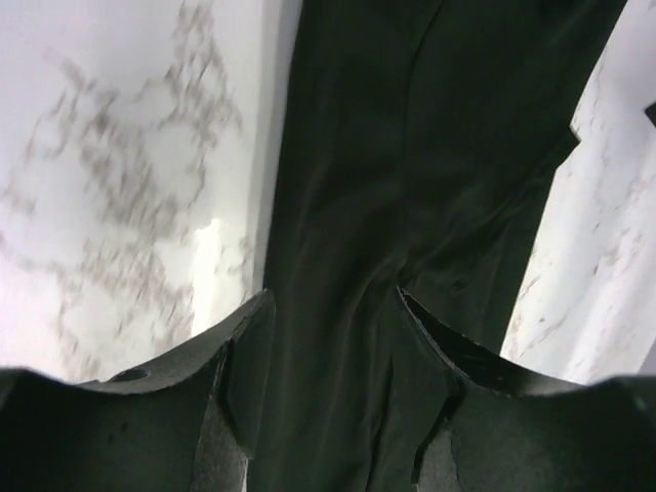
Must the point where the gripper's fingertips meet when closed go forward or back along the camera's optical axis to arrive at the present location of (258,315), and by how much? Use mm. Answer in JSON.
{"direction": "back", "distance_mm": 32}

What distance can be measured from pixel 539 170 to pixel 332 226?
161 mm

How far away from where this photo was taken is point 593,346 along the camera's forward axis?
46.8cm

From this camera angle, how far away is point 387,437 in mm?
302

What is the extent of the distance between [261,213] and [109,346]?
0.089 m

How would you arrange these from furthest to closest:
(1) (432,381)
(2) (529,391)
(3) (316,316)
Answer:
1. (3) (316,316)
2. (1) (432,381)
3. (2) (529,391)

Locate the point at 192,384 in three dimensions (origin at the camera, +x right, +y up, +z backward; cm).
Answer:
(-2.4, -2.3, -6.7)

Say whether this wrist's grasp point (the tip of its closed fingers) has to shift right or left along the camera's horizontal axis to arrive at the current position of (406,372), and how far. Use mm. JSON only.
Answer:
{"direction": "right", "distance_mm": 23}

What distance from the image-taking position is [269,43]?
0.161m

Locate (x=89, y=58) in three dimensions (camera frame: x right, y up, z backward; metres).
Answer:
(-0.082, 0.064, -0.134)

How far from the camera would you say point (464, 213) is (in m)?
0.249

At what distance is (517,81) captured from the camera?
8.99 inches

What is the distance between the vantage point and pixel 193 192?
0.168 meters

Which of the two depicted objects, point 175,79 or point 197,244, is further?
point 197,244

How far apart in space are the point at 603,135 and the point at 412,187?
19.6cm

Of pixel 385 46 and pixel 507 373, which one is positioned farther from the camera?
pixel 385 46

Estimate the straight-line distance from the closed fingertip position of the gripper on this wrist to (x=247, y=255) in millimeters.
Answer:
61

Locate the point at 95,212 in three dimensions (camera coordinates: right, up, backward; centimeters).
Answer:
(-9.1, 1.4, -15.3)

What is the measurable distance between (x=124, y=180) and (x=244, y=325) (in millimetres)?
87

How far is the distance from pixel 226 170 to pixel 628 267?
0.448 metres

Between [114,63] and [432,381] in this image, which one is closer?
[432,381]

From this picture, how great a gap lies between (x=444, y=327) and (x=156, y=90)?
0.130m

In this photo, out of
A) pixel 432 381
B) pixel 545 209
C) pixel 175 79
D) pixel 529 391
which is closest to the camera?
pixel 529 391

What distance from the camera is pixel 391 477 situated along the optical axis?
331 millimetres

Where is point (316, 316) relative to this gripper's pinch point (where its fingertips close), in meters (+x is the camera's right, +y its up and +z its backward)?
(-0.008, -0.019, -0.074)

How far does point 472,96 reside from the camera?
8.41 inches

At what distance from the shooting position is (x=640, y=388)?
3.3 cm
